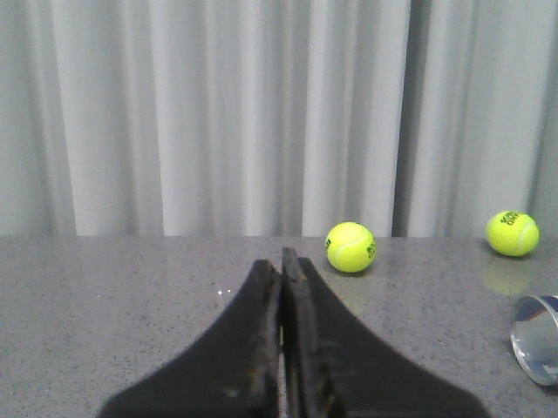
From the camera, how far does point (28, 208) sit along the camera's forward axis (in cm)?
69.9

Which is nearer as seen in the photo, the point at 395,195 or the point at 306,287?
the point at 306,287

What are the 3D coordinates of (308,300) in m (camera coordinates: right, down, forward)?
(0.006, 0.024, 0.093)

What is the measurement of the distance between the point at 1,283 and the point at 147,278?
0.608 feet

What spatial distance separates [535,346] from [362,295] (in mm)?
184

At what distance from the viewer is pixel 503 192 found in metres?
0.692

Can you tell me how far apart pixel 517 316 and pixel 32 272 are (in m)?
0.594

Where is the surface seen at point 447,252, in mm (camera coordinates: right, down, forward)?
(249, 94, 638)

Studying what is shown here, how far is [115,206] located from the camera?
0.699 m

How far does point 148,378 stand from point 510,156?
2.372ft

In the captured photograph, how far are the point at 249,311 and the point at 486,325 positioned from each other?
0.455 metres

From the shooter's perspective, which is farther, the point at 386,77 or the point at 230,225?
the point at 230,225

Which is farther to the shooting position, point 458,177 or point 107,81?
point 458,177

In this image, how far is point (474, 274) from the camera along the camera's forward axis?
0.573 meters

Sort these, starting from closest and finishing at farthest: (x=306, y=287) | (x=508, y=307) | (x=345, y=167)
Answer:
(x=306, y=287) < (x=508, y=307) < (x=345, y=167)

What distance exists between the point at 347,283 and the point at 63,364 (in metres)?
0.330

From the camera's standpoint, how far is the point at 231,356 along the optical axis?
7.0 cm

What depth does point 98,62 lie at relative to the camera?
63.1 cm

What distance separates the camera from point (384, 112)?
65.1 centimetres

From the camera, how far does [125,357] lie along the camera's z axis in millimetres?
420

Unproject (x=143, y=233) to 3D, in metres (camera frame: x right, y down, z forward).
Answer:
(-0.230, 0.075, 0.723)

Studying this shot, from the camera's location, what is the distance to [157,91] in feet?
2.078

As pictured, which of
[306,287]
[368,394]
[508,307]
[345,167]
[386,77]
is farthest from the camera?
[345,167]
